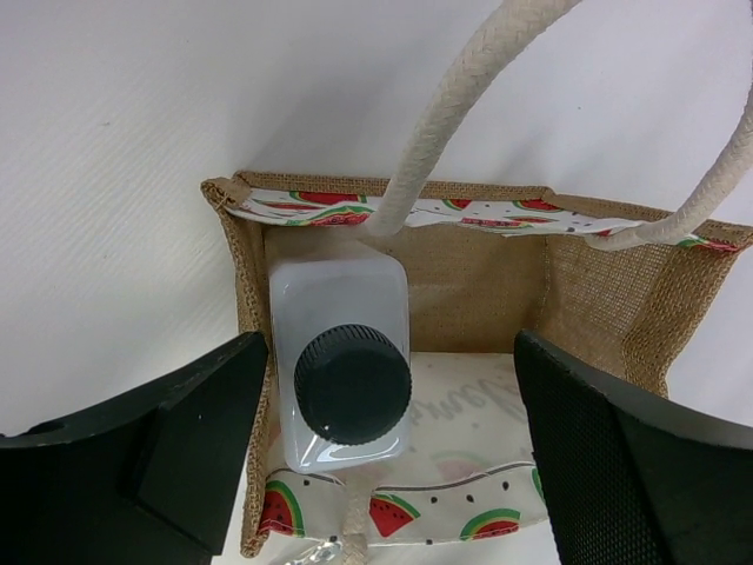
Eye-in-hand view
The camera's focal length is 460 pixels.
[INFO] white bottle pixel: (x=339, y=294)
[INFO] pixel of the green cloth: no green cloth in view
